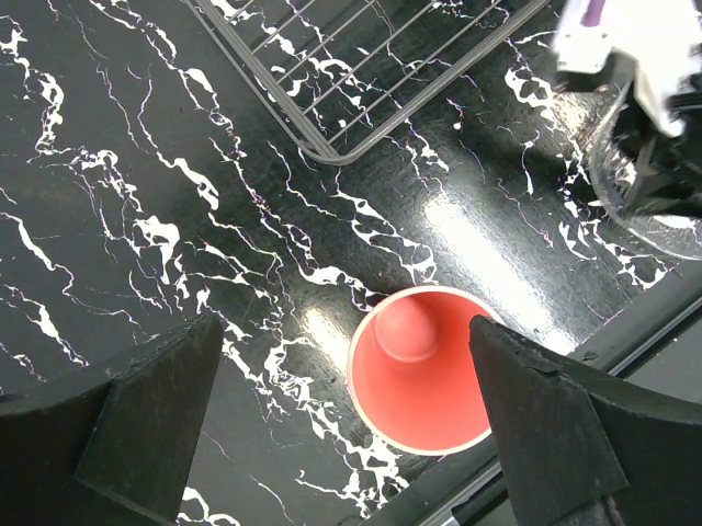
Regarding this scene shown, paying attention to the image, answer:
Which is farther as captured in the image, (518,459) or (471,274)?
(471,274)

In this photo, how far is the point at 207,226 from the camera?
1.138ft

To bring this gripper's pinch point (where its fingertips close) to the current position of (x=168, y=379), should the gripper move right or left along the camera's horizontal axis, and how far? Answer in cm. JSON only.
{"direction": "left", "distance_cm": 4.4}

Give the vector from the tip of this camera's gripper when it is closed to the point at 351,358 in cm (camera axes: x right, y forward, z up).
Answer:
(0.1, 6.8, -2.7)

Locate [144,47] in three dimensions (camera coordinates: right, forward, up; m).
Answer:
(-0.169, 0.344, 0.178)

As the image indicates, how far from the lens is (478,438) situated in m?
0.214

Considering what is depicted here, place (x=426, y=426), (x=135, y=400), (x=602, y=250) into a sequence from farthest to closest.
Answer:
1. (x=602, y=250)
2. (x=426, y=426)
3. (x=135, y=400)

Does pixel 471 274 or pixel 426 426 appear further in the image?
pixel 471 274

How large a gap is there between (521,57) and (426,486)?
1.163 feet

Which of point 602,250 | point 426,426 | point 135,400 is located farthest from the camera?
point 602,250

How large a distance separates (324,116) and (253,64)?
71 mm

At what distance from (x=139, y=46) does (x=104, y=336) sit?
0.241 metres

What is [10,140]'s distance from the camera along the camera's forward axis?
0.352m

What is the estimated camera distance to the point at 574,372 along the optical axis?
0.305 ft

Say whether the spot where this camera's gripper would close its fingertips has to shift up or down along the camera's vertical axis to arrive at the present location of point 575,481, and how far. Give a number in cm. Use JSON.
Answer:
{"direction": "down", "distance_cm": 2.2}

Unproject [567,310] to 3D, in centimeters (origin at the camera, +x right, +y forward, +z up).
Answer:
(17.0, 33.7, -3.5)

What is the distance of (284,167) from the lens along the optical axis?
0.342 m

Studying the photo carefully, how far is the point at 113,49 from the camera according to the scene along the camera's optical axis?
0.345 m

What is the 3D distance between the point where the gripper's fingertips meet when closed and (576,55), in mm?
161

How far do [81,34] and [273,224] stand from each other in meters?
0.222

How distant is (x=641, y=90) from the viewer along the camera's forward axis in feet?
0.671

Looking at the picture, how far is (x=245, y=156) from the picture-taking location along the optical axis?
0.343 meters

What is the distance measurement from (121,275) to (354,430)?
9.09 inches

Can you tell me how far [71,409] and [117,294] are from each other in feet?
1.051

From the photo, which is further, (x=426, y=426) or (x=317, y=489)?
(x=317, y=489)

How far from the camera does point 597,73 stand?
19.7cm

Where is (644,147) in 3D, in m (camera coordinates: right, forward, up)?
(0.148, 0.214, 0.061)
